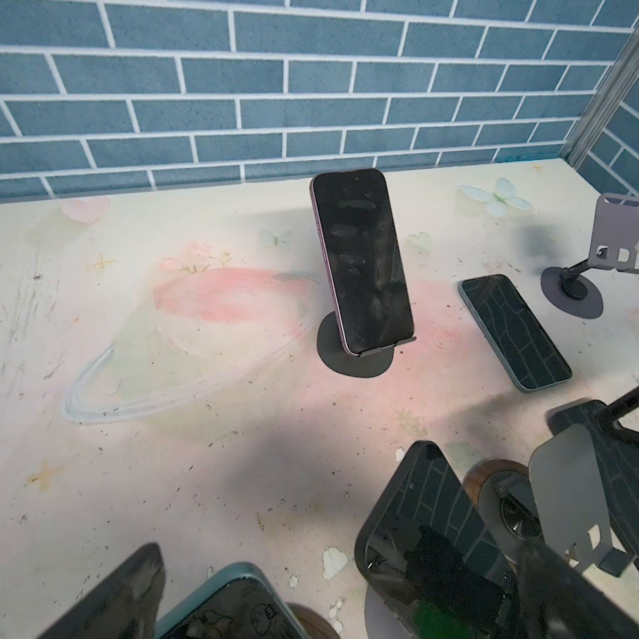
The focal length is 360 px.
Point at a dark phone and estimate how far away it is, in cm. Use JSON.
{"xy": [426, 526], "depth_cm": 18.2}
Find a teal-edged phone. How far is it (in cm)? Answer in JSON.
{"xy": [228, 603], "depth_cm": 13.5}
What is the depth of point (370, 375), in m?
0.366
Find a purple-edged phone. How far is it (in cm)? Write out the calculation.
Position in the image: (362, 270)
Edge pixels: (327, 268), (400, 253)
Span in pixels = √((400 − 327)² + (268 − 253)²) = 75 px
Real span ≈ 6.9 cm
Distance = focal length × real span ÷ span in pixels = 360 × 6.9 ÷ 75 = 33.1 cm
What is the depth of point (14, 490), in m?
0.272
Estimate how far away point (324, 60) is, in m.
0.454
